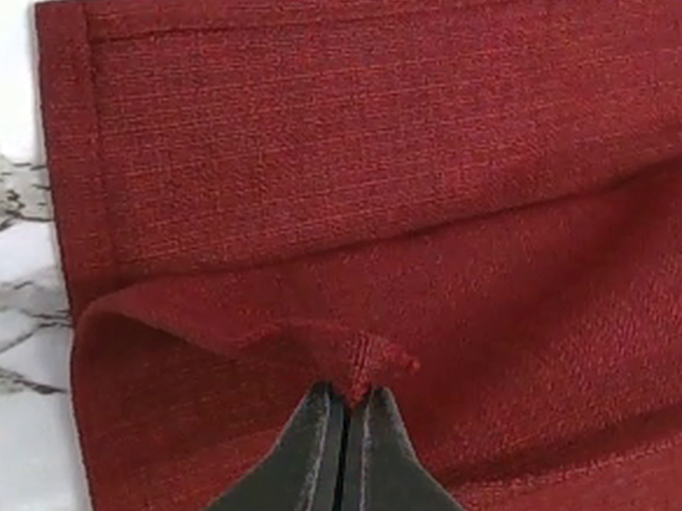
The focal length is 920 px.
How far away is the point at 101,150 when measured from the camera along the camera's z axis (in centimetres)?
18.6

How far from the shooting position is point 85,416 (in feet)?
0.620

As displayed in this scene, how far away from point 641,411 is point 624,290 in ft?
0.109

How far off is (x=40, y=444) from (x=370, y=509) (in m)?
0.116

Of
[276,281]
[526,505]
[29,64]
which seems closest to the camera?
[29,64]

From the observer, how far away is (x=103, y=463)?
0.625 feet

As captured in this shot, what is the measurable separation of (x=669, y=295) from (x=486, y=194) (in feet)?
0.195

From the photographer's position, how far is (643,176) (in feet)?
0.803

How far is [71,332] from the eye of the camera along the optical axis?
0.614ft

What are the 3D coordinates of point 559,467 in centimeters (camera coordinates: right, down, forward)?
(5.6, 5.4, 22.8)

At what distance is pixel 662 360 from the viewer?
0.239 meters

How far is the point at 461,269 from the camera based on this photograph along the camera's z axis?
22.2 centimetres

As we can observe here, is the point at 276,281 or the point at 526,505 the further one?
the point at 526,505

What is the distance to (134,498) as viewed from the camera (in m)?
0.192

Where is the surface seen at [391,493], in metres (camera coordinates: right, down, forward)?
(0.005, 0.025, 0.094)

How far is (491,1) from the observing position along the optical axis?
21.9cm

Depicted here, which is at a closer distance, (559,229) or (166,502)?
(166,502)

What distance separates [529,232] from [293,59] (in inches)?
2.94

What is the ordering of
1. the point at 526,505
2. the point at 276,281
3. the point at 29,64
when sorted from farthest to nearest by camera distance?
the point at 526,505
the point at 276,281
the point at 29,64

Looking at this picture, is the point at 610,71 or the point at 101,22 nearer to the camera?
the point at 101,22

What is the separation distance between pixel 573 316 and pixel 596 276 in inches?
0.50

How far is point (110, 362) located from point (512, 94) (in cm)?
11.3

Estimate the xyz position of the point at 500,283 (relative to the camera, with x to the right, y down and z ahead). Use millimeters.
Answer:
(40, 7, 226)
